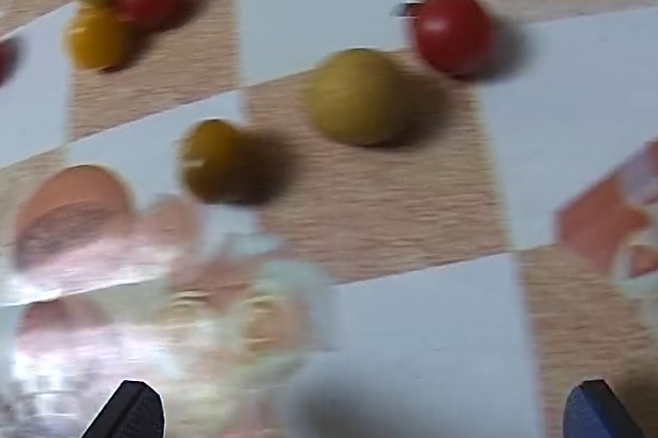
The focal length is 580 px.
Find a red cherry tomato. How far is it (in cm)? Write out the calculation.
Position in the image: (450, 21)
Opposite edges: (410, 33), (493, 33)
Span in pixels = 493 - 410 = 83 px
Actual span ≈ 2.1 cm
Depth = focal length * actual span / span in pixels = 580 * 2.1 / 83 = 14.7 cm
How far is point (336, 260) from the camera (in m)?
0.15
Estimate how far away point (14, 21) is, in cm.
19.6
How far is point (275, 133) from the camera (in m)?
0.16
